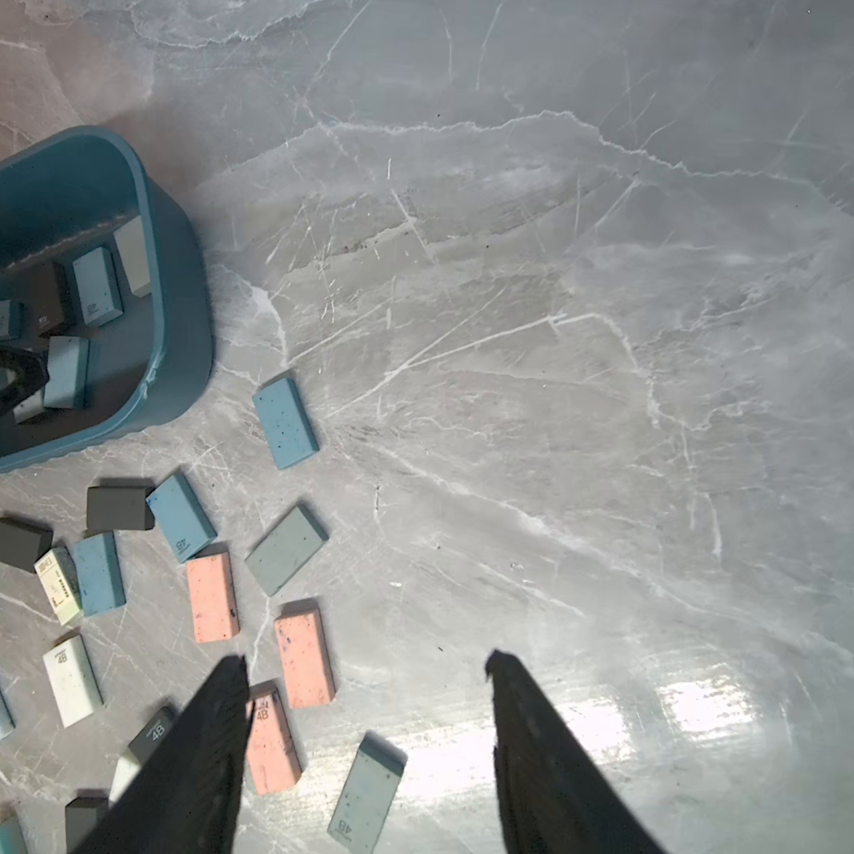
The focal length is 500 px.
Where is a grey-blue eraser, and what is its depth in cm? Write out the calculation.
Pixel: (180, 516)
Endpoints: (161, 483), (199, 549)
Size in the image = √((199 − 161)² + (549 − 483)²) = 76 px
Physical size ≈ 4.5 cm
Distance from the camera = focal length × physical size ÷ size in the image = 500 × 4.5 ÷ 76 = 29.6 cm
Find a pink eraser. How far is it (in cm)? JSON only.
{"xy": [210, 571], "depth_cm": 29.1}
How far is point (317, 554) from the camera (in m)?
0.284
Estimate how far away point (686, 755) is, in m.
0.227
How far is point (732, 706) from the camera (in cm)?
22.4
